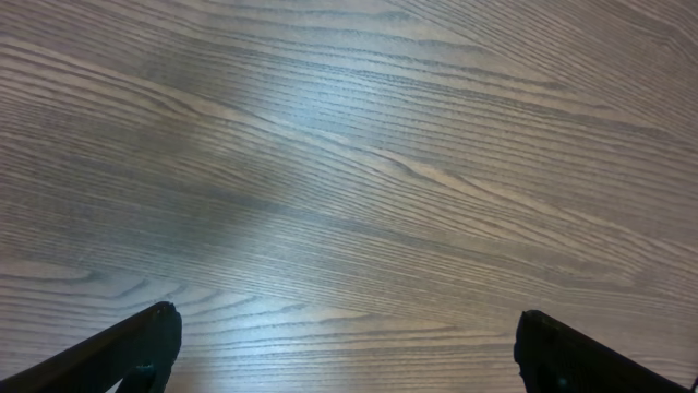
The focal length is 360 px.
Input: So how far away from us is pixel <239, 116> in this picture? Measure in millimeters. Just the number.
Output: 293
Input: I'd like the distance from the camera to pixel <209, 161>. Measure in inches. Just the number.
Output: 11.6
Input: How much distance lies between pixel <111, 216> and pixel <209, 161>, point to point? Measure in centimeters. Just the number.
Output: 9.0
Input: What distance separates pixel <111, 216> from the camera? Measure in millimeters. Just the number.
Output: 285
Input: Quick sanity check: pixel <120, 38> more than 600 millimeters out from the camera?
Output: no
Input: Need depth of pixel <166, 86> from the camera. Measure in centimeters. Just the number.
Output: 27.4
